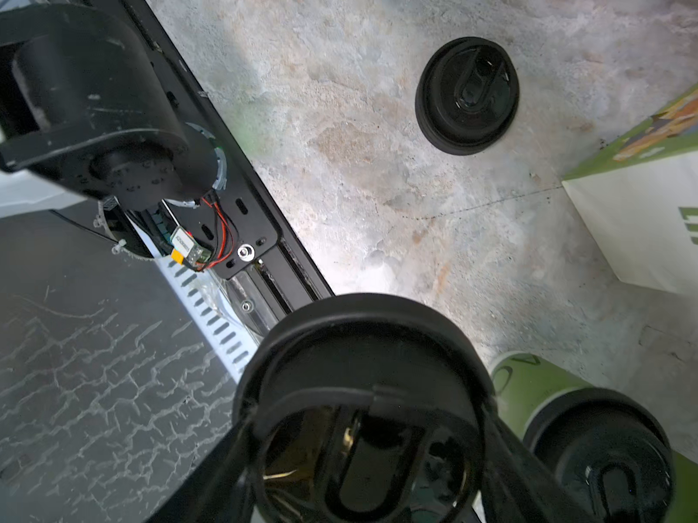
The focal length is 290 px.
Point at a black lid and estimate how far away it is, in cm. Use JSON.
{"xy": [467, 89], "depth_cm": 24.9}
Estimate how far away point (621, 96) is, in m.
0.273
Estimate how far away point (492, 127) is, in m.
0.250
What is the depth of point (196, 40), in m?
0.278
